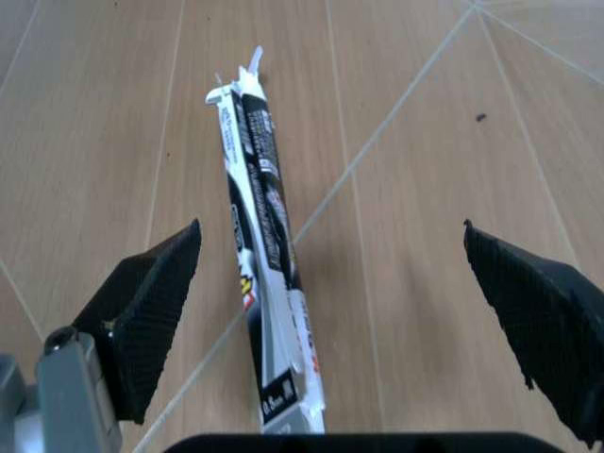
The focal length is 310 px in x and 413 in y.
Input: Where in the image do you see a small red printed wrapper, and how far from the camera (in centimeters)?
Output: There isn't a small red printed wrapper in this view.
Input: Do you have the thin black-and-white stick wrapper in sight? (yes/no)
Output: Yes.
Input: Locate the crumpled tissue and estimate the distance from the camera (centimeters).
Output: I'd need a view that shows the crumpled tissue, and this one doesn't.
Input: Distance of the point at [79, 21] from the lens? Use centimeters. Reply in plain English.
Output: The camera sees the point at [79, 21] at a depth of 28.9 cm.
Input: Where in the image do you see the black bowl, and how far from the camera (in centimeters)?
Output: I don't see a black bowl.
